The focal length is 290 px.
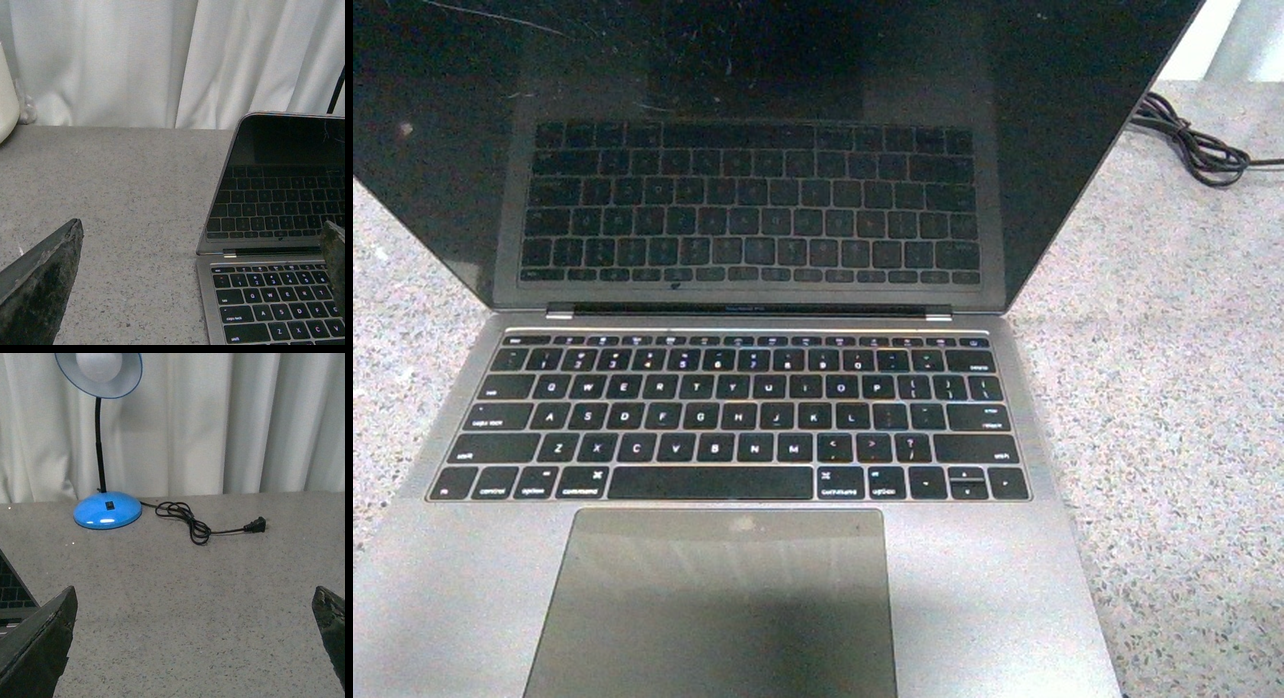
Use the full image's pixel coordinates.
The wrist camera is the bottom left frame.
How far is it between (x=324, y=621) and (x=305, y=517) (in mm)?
542

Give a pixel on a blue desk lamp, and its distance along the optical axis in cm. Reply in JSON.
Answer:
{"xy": [106, 507], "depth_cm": 55.9}

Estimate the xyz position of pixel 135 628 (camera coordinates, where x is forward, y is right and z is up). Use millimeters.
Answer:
(340, -44, -123)

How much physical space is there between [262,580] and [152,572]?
16.2 centimetres

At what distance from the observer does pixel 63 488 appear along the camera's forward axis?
64.0cm

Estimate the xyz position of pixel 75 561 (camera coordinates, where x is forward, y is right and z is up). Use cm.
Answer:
(46.2, -15.8, -5.8)

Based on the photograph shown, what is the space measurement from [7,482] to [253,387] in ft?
1.91

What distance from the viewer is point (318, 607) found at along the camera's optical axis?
0.10 metres

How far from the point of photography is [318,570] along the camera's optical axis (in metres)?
0.43

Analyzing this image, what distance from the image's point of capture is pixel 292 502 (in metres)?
0.65

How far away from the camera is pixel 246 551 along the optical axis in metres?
0.48

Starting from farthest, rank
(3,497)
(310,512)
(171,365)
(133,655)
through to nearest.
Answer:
(3,497) > (310,512) > (171,365) > (133,655)

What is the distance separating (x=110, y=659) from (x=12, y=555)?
0.29 metres

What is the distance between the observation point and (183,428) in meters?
0.61

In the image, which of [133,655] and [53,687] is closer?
[53,687]

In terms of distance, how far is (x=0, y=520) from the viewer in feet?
1.92

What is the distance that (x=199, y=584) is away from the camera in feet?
1.34

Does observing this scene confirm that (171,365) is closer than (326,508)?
Yes
